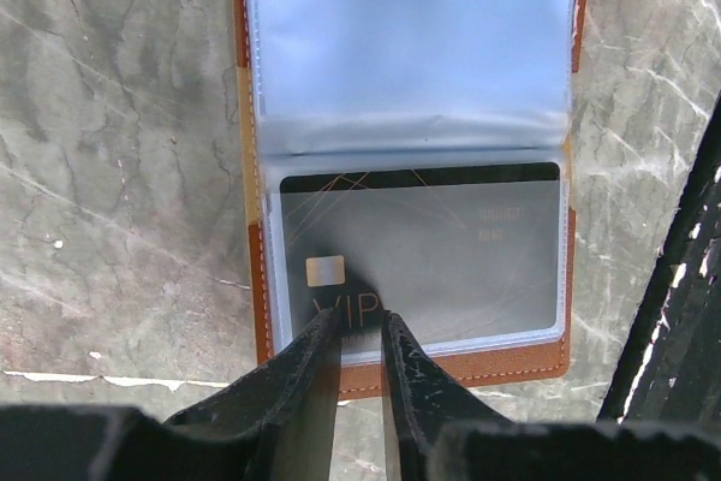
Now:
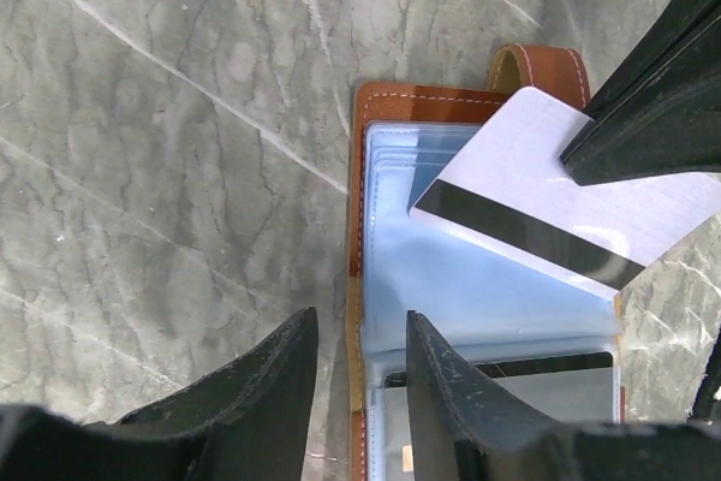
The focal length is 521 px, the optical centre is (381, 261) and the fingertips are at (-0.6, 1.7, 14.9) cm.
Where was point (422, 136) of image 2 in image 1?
out of view
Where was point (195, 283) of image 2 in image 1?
[59, 76]
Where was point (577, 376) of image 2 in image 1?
[514, 190]
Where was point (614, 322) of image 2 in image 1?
[559, 131]
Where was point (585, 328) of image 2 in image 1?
[523, 136]
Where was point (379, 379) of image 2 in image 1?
[275, 183]
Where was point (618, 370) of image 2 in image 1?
[566, 186]
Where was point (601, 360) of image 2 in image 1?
[545, 171]
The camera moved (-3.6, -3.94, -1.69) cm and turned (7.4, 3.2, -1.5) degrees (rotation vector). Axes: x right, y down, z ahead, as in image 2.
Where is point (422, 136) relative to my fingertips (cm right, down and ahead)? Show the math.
Match in image 1: out of view, so can't triangulate
Depth ≈ 15.3 cm
Right of the camera = (x - centre x) · depth / focal length = (422 - 381) · 15.3 / 521 = 1.2 cm
Down from the camera = (y - centre y) · depth / focal length = (136 - 261) · 15.3 / 521 = -3.7 cm
From the fingertips = (right, down, depth) - fingertips = (1.2, -3.7, 15.3) - (-0.6, 1.7, 14.9) = (1.8, -5.4, 0.4) cm
Would closing now pinch that exact spot? no
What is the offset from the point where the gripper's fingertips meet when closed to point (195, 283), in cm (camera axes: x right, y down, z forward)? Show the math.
Match in image 1: (59, 76)
Lens distortion: small
With the camera's turn undone = (59, 76) rotated by (-7.4, -3.2, 1.5) degrees = (35, 135)
Shift in x = 35 - 195 = -160 px
Pixels from centre = 35 - 381 = -346 px
Depth = (focal length · move right - pixels from centre · move ahead) / shift = (521 · (-3.6) - (-346) · (-1.69)) / (-160) = (-1875.6 - 584.74) / (-160) = -2460.34 / (-160) = 15.4 cm
Right of the camera = (x - centre x) · depth / focal length = (195 - 381) · 15.4 / 521 = -5.5 cm
Down from the camera = (y - centre y) · depth / focal length = (283 - 261) · 15.4 / 521 = 0.7 cm
From the fingertips = (right, down, depth) - fingertips = (-5.5, 0.7, 15.4) - (-0.6, 1.7, 14.9) = (-4.9, -1.0, 0.5) cm
Would closing now pinch that exact spot? maybe
